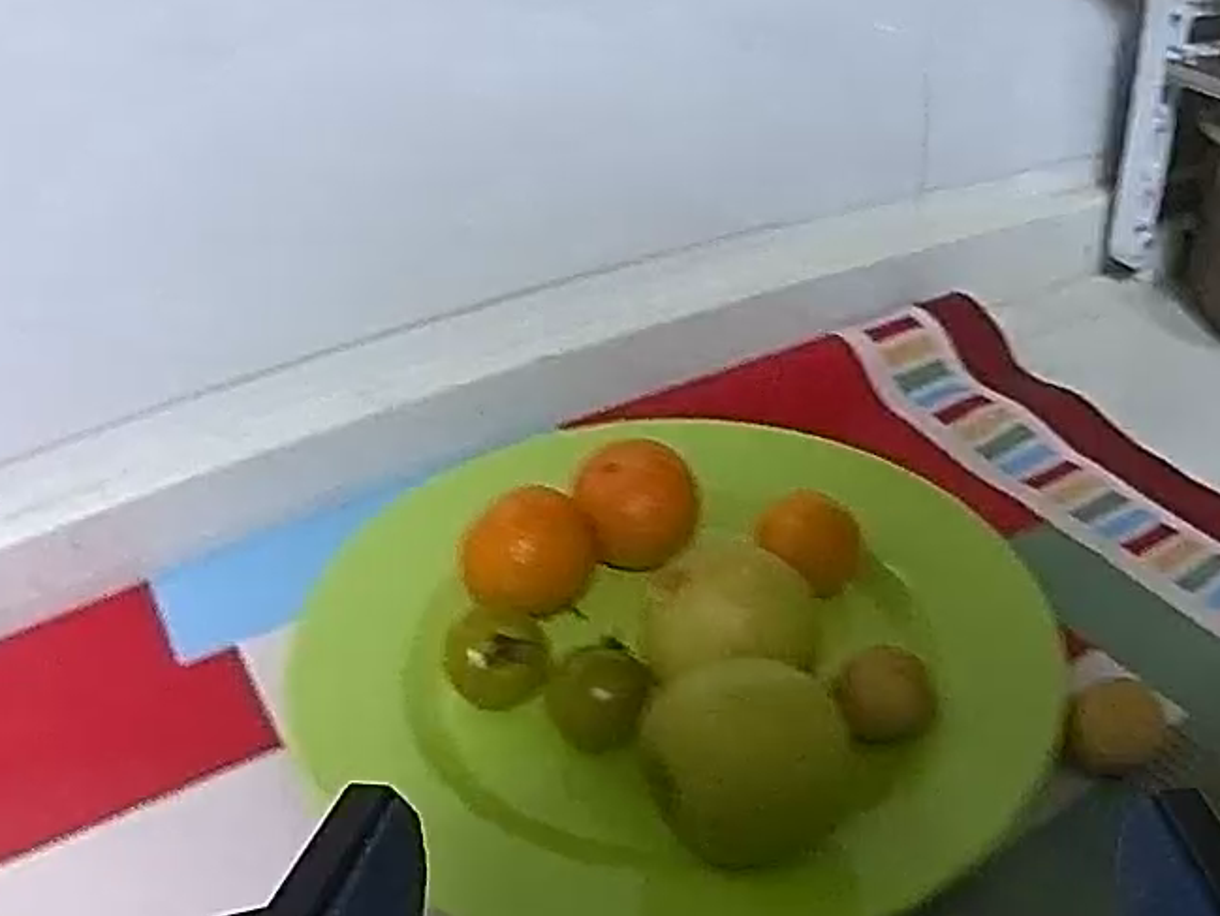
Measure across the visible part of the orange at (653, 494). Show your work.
Actual size ≈ 3.5 cm
Edges: (592, 525), (693, 474)
Apparent size = √((693 − 592)² + (525 − 474)²) = 113 px
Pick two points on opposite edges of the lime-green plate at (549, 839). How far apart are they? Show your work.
Actual size ≈ 21.4 cm
Edges: (286, 694), (1061, 694)
Apparent size = 1061 − 286 = 775 px
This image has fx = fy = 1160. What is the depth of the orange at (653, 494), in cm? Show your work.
Depth = focal length × actual size ÷ apparent size = 1160 × 3.5 ÷ 113 = 35.9 cm
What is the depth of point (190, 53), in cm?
29.1
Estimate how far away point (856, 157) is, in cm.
47.5
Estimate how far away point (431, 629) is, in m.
0.33
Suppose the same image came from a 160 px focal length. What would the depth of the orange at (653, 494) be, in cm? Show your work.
Depth = focal length × actual size ÷ apparent size = 160 × 3.5 ÷ 113 = 5.0 cm
